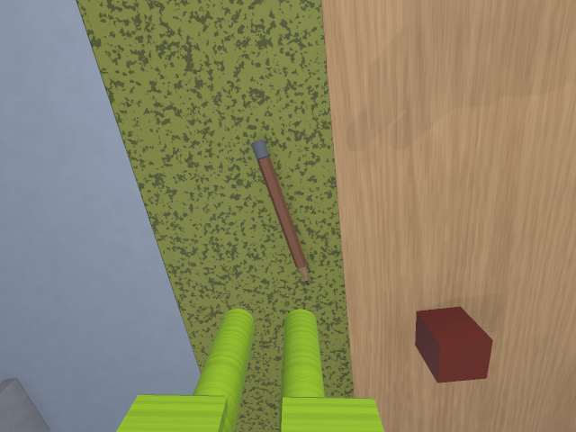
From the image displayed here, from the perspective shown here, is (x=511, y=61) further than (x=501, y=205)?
No

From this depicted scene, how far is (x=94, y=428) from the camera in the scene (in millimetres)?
1359

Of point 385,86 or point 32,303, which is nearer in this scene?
point 385,86

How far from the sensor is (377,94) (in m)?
0.172

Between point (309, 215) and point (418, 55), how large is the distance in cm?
12.6

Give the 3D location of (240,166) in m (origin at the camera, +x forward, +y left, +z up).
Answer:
(0.189, 0.034, 0.035)

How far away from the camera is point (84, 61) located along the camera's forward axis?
32.19 inches

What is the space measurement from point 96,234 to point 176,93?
1.074m

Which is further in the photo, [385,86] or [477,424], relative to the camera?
[477,424]

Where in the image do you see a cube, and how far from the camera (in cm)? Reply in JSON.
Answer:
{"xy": [453, 345], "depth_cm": 19.2}

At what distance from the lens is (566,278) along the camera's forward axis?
0.716 feet

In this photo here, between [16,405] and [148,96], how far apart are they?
72.66 inches

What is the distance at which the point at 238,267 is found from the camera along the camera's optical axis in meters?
0.216

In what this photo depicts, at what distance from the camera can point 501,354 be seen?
0.801ft

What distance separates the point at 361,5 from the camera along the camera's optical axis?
0.156 metres

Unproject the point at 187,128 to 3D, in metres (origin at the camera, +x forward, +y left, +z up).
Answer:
(0.180, 0.069, 0.060)

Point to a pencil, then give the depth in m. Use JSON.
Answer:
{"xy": [280, 206], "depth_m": 0.189}

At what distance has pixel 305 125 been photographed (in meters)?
0.180

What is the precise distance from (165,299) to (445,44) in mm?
1213
